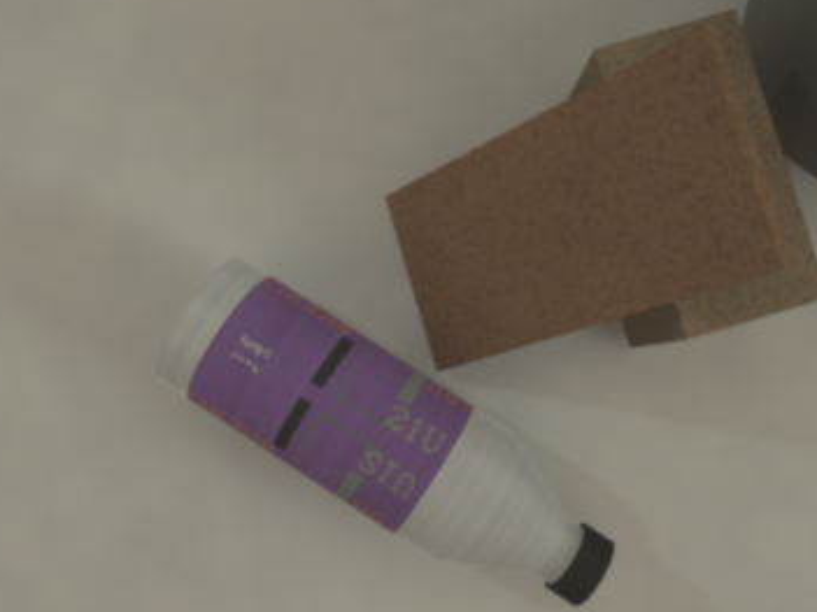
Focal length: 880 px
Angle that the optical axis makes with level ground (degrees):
85°
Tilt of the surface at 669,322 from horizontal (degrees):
89°
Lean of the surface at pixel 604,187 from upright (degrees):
44°
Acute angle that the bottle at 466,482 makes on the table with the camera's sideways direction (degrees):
33°
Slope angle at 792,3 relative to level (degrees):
84°
